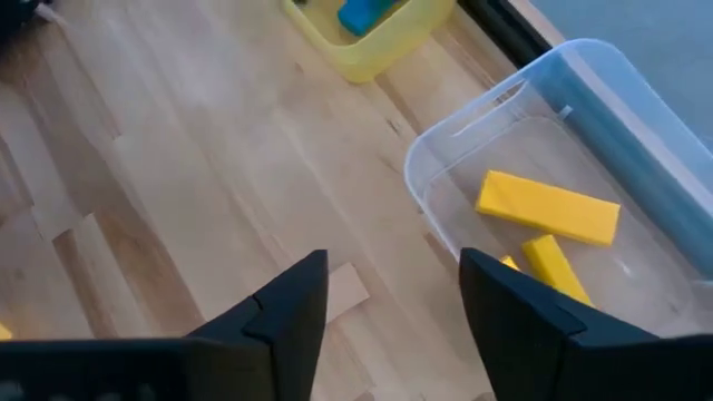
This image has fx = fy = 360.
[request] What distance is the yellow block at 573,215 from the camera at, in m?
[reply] 0.24m
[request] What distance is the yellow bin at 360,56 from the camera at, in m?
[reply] 0.26m
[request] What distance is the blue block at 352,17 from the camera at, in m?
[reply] 0.30m
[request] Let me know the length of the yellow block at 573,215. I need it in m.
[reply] 0.09m
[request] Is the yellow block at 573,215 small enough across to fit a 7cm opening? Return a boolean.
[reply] true
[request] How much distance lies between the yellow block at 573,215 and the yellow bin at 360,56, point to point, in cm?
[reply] 18cm
